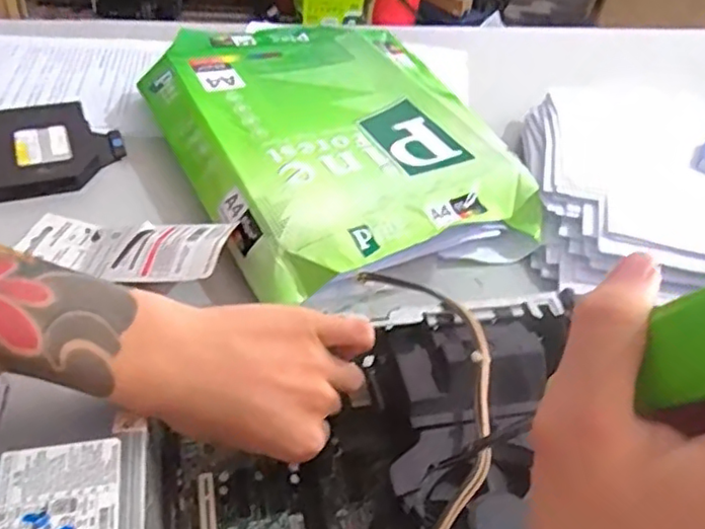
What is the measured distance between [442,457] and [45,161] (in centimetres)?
45.2

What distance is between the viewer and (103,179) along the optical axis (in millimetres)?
586

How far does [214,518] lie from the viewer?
0.345 m

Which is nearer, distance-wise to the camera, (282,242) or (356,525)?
(356,525)

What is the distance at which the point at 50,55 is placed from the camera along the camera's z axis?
0.762m

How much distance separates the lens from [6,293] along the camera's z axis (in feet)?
0.826

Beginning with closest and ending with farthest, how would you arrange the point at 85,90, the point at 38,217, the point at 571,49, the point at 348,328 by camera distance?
the point at 348,328, the point at 38,217, the point at 85,90, the point at 571,49

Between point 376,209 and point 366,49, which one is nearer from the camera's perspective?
point 376,209

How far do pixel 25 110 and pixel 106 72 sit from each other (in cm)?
12.3

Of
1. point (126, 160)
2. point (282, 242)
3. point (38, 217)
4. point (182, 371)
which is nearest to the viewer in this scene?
point (182, 371)

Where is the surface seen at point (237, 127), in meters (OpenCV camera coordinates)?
(-0.101, -0.120, 0.557)

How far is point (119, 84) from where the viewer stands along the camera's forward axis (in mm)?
711

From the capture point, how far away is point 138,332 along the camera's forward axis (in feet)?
0.915

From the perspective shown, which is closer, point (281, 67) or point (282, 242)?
point (282, 242)

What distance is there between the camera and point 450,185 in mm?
507

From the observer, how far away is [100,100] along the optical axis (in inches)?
26.70

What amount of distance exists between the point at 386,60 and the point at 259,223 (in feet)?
0.958

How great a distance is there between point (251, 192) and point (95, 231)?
0.463ft

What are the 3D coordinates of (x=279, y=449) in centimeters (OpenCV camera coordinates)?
(-3.6, 9.0, 30.5)

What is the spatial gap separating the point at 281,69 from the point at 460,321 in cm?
39.0

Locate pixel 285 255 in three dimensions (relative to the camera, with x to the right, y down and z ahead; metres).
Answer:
(-0.049, -0.006, 0.459)

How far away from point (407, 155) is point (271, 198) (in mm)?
129

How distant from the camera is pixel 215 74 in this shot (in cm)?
62.5
